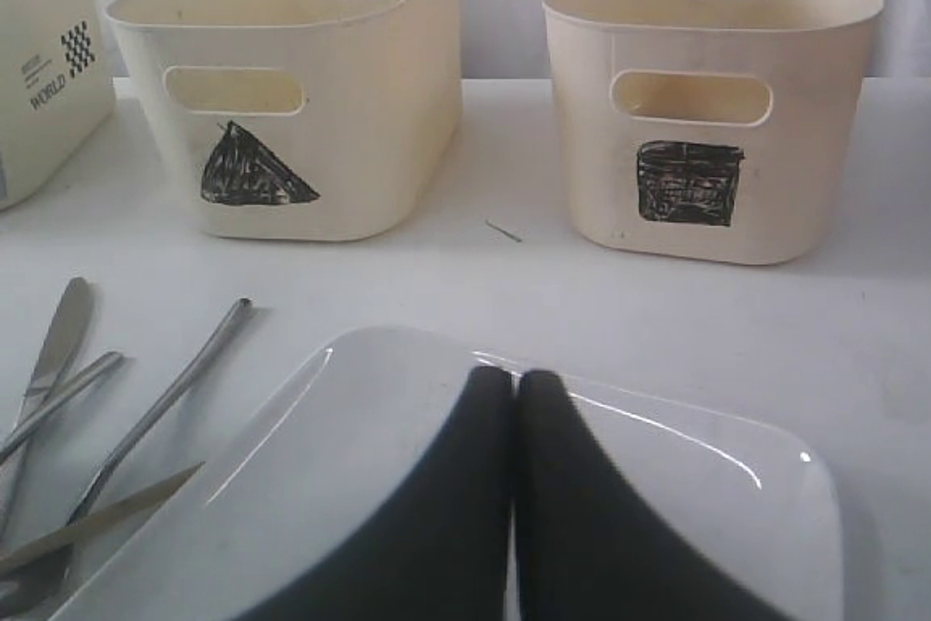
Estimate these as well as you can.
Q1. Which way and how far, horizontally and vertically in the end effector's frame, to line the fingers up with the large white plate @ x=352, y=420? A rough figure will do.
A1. To center the large white plate @ x=352, y=420 on the tool axis, the gripper moves 7 cm to the left and 13 cm down.

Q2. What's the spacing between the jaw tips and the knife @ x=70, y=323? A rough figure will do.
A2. From the end effector fingertips to the knife @ x=70, y=323 it is 38 cm.

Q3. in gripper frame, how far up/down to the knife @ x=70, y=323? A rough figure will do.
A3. In the tool frame, the vertical correction needed to align with the knife @ x=70, y=323 is 13 cm down.

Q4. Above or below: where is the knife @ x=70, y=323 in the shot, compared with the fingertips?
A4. In the shot, the knife @ x=70, y=323 is above the fingertips.

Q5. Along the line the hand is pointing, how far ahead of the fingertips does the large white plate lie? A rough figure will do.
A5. Counting only the direction the gripper points, the large white plate is ahead of the jaw tips by 19 cm.

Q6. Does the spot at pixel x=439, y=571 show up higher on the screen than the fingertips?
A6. No.

